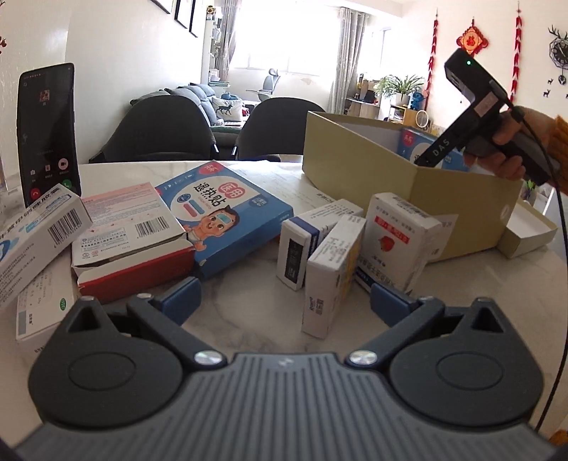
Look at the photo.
Prompt: Can you estimate how far pixel 117,209 is from pixel 146,101 (cm)? Digits only.
Response: 96.1

Prompt: From the camera, how far is pixel 146,101 (cm)? Digits only.
Response: 93.1

Prompt: Determine whether pixel 415,207 is located at a distance greater than 12 centimeters from the camera.
Response: Yes

Prompt: Quick one: depth of pixel 88,306 (cm)? Digits only.
Response: 7.0

Prompt: For this photo, is pixel 280,312 or pixel 376,155 closer to the camera?
Response: pixel 280,312

Prompt: camera to pixel 433,256 distance pls
Report lengths in cm. Digits only.
Response: 25.6

